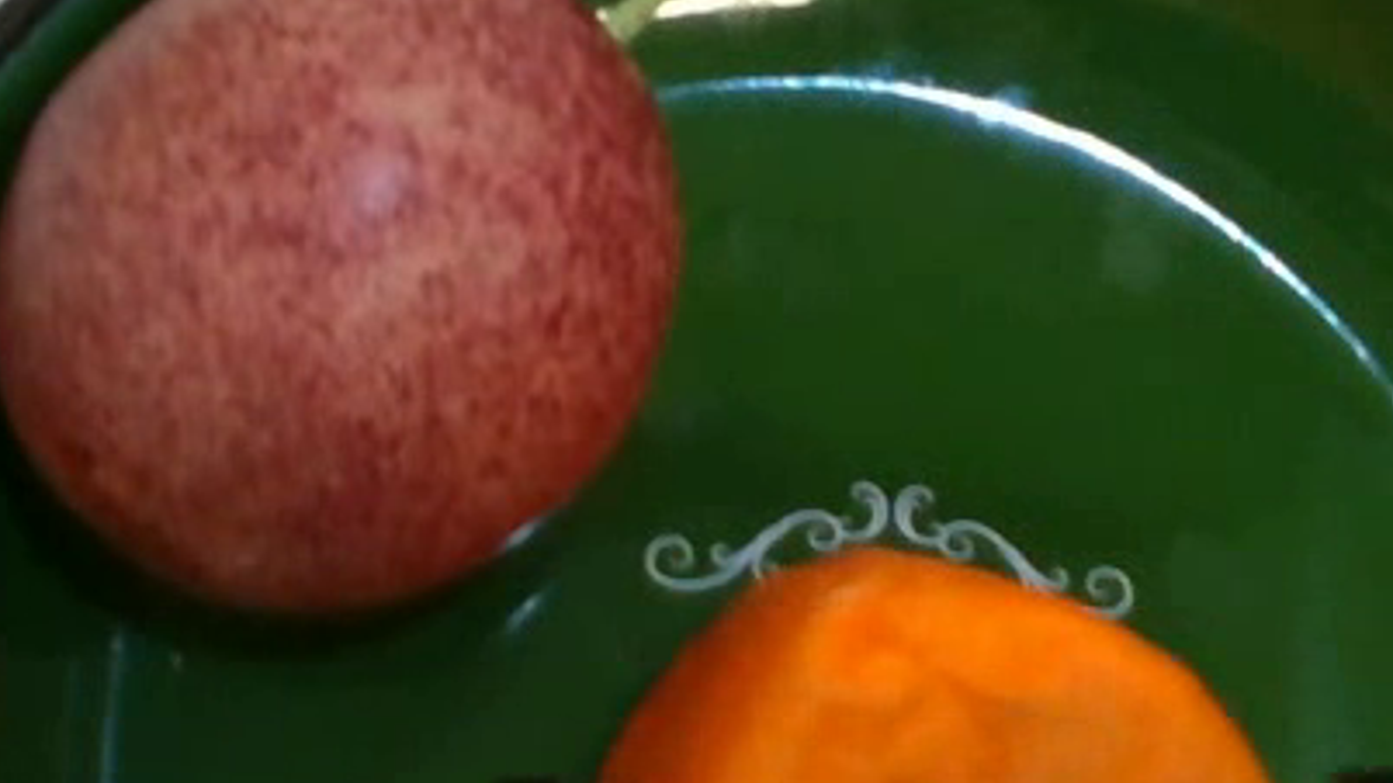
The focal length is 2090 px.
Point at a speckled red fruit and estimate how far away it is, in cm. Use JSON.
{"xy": [341, 254], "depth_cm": 17.4}
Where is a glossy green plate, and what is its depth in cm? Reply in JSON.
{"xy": [1117, 188], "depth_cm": 24.1}
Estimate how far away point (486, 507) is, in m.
0.189
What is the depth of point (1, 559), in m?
0.212
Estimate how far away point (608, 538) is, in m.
0.227
